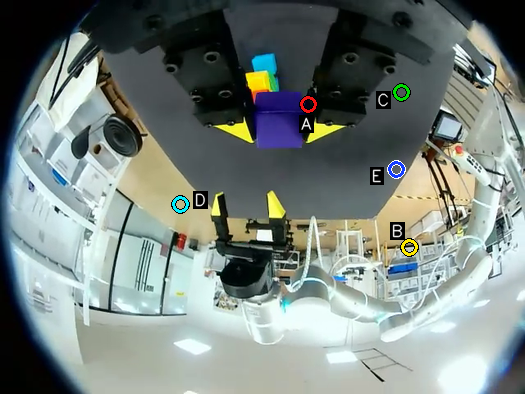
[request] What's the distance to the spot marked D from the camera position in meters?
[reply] 2.519 m
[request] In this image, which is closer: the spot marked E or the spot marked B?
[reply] the spot marked E
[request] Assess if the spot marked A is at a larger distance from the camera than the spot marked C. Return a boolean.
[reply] false
